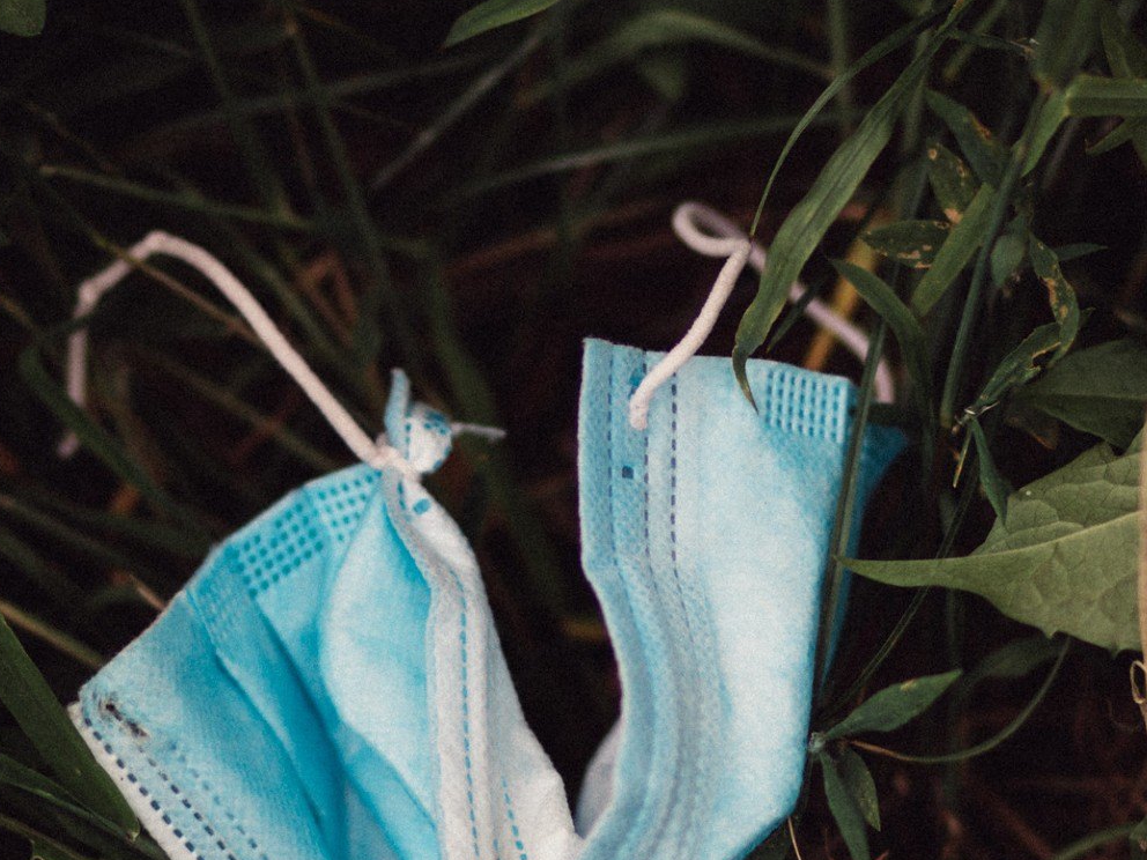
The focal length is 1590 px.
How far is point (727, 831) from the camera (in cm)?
21.3
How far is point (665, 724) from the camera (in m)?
0.212
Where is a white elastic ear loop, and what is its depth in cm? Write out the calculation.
Pixel: (252, 321)
Endpoints: (88, 281), (415, 472)
Apparent span = √((415 - 88)² + (472 - 281)²) = 379 px
Physical span ≈ 5.6 cm
Distance = focal length × physical span / apparent span = 1590 × 5.6 / 379 = 23.5 cm
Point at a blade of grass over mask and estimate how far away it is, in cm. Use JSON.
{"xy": [845, 165], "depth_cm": 21.1}
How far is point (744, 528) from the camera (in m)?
0.219
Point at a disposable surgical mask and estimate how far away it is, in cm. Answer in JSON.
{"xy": [420, 706], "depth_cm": 23.0}
